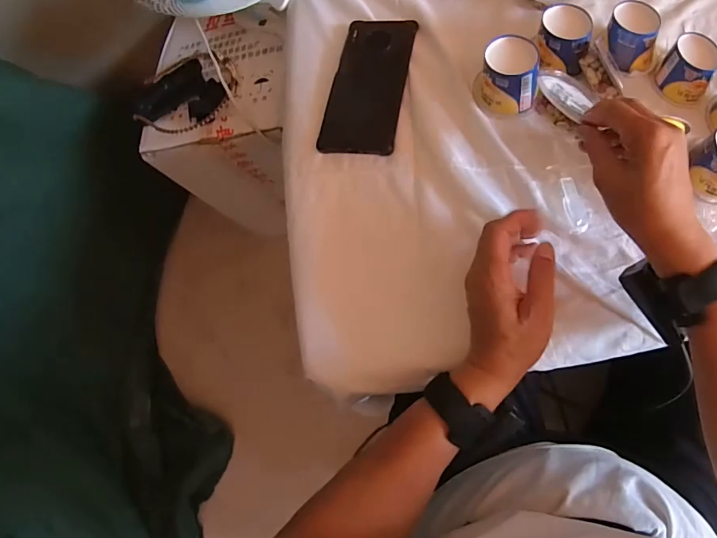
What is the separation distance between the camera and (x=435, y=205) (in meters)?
0.428

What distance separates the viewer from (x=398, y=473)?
0.323 meters

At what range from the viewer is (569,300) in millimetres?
385

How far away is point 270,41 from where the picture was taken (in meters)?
0.612

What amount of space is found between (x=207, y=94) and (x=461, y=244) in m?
0.405

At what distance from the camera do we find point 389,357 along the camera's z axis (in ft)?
1.336

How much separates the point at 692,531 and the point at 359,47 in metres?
0.577

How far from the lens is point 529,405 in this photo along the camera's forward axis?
1.576 feet

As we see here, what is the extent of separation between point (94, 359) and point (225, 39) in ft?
2.391

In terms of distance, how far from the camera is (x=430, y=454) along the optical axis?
1.086 ft

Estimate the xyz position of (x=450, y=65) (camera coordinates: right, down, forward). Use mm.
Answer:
(82, -203, 453)

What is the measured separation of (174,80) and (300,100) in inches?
9.77

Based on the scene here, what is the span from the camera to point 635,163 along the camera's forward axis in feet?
0.882

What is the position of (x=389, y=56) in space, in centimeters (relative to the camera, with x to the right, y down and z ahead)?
(2.1, -21.4, 46.9)

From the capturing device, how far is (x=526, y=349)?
1.083 feet

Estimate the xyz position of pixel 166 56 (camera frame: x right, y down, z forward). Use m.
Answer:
(-0.315, -0.310, 0.661)

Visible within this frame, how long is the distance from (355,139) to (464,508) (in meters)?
0.349
